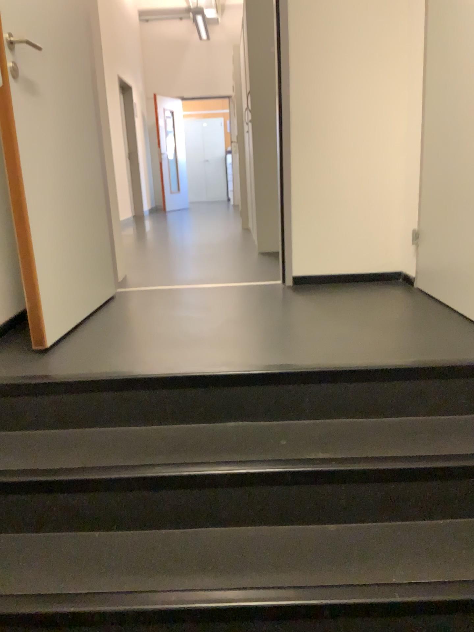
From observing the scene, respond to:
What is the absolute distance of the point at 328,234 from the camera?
2752 millimetres

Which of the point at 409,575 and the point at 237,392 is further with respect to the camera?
the point at 237,392

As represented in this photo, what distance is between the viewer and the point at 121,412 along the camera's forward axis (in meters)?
1.64

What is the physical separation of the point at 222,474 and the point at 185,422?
288mm

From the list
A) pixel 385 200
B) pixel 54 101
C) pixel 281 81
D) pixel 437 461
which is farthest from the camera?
pixel 385 200

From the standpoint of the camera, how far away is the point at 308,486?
4.56ft

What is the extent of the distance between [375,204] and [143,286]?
1.31 m

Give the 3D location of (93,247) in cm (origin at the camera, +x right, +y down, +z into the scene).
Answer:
(-66, -29, 245)

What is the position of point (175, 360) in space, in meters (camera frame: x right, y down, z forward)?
(-0.20, 0.17, 1.74)

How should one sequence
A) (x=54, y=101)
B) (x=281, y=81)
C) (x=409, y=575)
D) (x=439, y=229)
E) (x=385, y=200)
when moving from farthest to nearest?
(x=385, y=200) → (x=281, y=81) → (x=439, y=229) → (x=54, y=101) → (x=409, y=575)

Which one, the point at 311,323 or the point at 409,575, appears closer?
the point at 409,575

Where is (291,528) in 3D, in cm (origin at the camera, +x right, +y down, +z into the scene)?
(15, 58, 140)

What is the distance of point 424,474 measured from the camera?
140cm

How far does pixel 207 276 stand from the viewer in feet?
10.2

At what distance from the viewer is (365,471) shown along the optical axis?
1399mm

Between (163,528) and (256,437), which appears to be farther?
(256,437)

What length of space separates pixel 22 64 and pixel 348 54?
1.52 meters

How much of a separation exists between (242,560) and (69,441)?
2.02ft

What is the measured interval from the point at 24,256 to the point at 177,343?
60 centimetres

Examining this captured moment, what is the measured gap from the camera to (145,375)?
1636mm

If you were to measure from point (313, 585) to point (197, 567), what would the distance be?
0.92 feet

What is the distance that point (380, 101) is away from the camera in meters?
2.58

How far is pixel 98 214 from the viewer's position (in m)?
2.52
